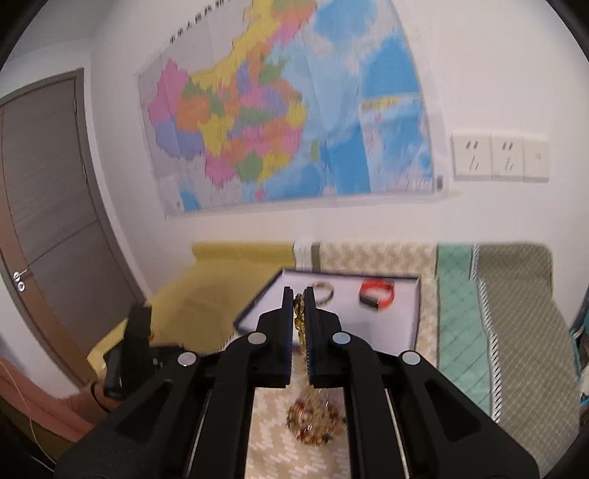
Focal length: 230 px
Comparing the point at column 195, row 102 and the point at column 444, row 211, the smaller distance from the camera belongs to the point at column 444, row 211.
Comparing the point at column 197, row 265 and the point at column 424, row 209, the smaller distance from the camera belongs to the point at column 424, row 209.
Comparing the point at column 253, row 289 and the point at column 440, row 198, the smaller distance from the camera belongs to the point at column 440, row 198.
